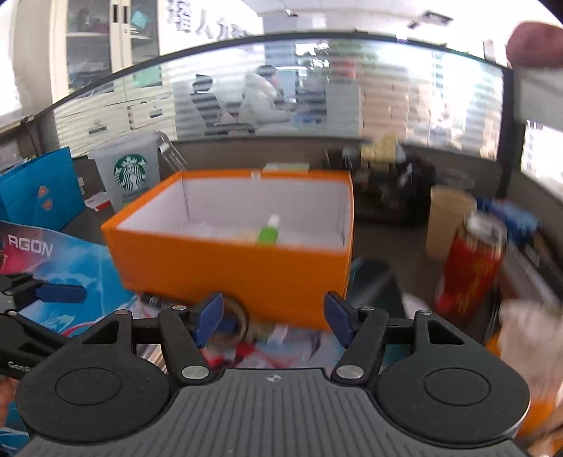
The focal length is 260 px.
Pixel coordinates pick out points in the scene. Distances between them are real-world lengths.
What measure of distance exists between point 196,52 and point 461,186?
23.84 inches

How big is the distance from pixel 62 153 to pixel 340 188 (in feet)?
2.231

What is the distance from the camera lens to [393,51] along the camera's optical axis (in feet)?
1.217

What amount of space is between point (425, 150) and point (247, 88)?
0.387 metres

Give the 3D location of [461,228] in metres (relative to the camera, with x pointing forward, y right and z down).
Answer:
(0.220, 0.197, -0.005)

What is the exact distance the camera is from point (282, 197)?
1.334ft

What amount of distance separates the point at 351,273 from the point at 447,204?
188 millimetres

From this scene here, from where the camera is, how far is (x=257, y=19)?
3585 millimetres

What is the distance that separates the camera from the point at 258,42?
425 millimetres

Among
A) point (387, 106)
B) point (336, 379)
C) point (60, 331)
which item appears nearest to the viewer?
point (336, 379)

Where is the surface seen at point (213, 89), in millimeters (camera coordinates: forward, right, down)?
(500, -127, -311)

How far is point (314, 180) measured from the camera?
379mm

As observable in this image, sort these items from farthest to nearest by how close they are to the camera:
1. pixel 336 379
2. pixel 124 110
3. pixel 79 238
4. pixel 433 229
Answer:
pixel 124 110, pixel 79 238, pixel 433 229, pixel 336 379

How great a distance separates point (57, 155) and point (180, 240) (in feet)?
1.863

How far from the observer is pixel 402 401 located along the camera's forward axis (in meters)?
0.043

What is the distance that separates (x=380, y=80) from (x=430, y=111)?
0.118 m

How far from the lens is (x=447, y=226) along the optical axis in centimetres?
31.1

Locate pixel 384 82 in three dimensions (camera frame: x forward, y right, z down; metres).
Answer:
(0.410, 0.216, -0.291)

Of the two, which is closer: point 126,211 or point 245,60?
point 126,211

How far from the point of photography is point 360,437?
0.035 metres

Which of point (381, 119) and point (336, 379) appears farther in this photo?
point (381, 119)

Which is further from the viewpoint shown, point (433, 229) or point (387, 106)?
point (387, 106)

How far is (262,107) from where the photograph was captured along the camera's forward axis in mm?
499
